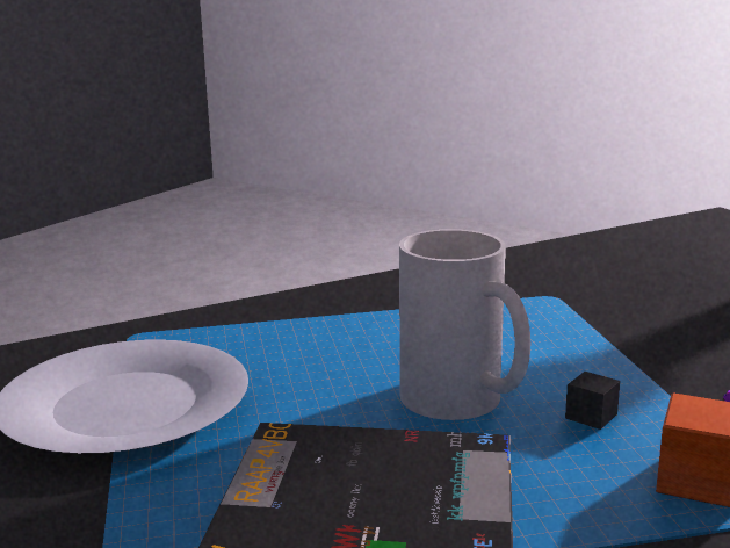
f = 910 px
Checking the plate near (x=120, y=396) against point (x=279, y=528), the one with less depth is point (x=279, y=528).
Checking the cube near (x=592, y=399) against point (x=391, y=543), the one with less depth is point (x=391, y=543).
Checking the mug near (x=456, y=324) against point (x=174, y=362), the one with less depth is the mug near (x=456, y=324).
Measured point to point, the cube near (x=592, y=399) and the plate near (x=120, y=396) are 32 cm apart.
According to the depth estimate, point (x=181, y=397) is 64 cm from the camera.
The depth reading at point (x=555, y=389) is 65 cm.
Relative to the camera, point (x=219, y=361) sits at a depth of 68 cm.
